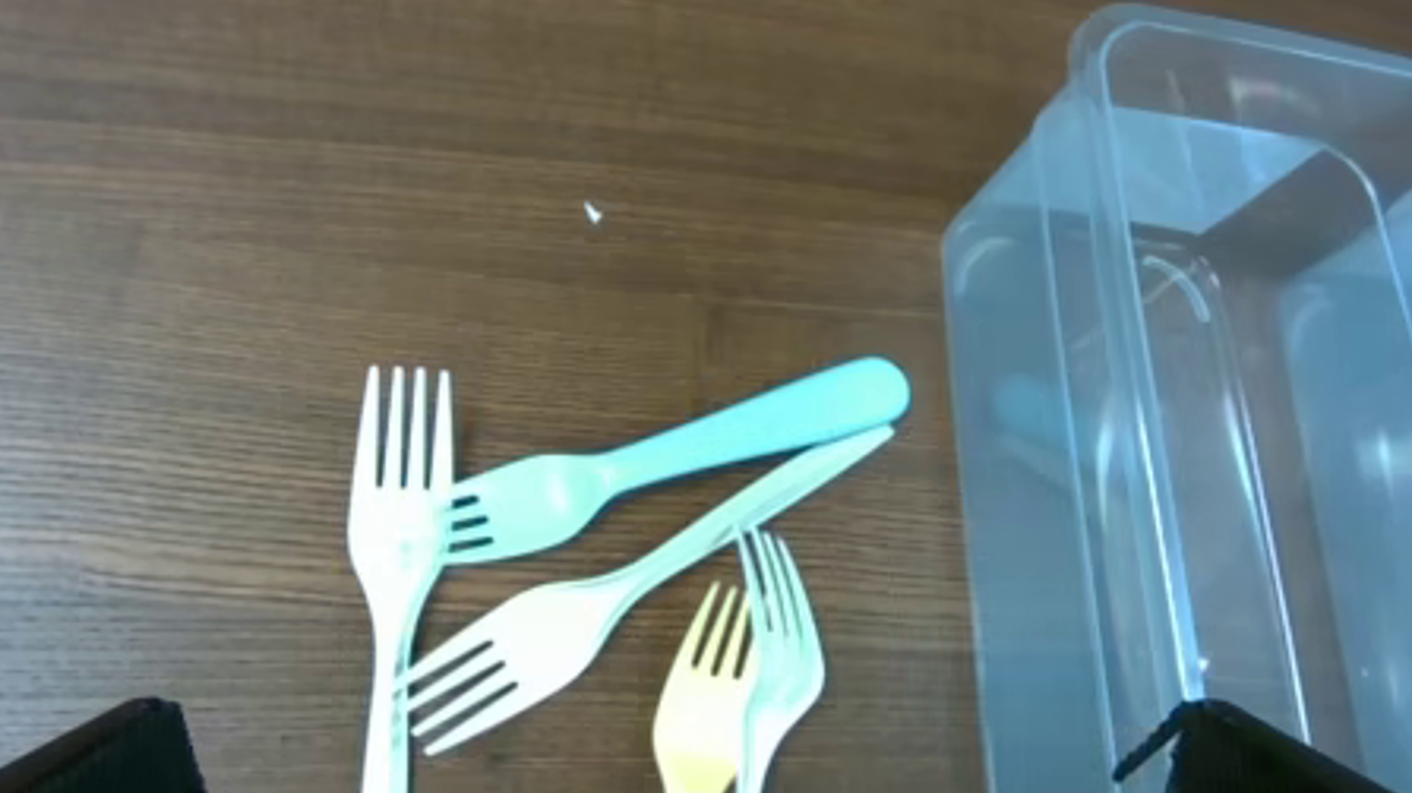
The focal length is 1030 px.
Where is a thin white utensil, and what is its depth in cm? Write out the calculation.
Position in the image: (506, 665)
Edges: (412, 725), (841, 439)
Size in pixels = sqrt((841 - 412)^2 + (725 - 439)^2) = 516 px
True size ≈ 14.6 cm
Depth = focal length * true size / size in pixels = 1030 * 14.6 / 516 = 29.1 cm
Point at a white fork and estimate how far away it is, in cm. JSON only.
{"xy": [402, 491], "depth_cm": 27.7}
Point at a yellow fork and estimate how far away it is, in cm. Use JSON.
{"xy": [702, 706], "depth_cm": 27.5}
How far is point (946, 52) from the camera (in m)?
0.380
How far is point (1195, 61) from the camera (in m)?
0.281
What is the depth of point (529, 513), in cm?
28.1
